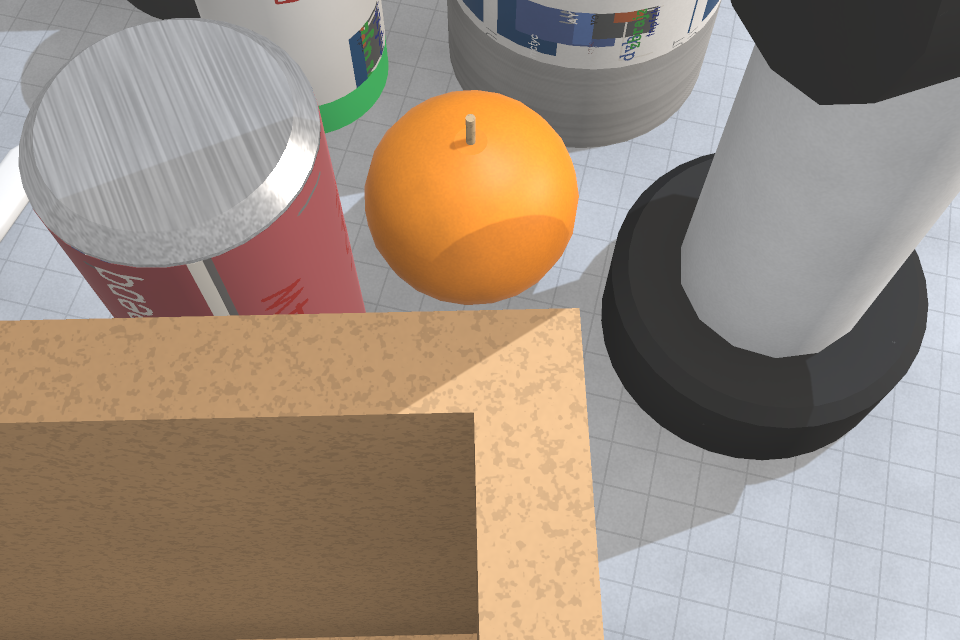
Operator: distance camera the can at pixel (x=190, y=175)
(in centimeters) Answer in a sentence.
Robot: The distance between the lens and the can at pixel (x=190, y=175) is 17.3 centimeters.
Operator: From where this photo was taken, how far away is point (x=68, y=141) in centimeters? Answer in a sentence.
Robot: The distance between the camera and point (x=68, y=141) comes out to 17.6 centimeters.
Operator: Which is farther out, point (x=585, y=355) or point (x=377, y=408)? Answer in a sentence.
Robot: Between point (x=585, y=355) and point (x=377, y=408), the object deeper in the scene is point (x=585, y=355).
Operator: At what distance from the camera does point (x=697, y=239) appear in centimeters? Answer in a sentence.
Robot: Seen from the camera, point (x=697, y=239) lies at a depth of 25.5 centimeters.
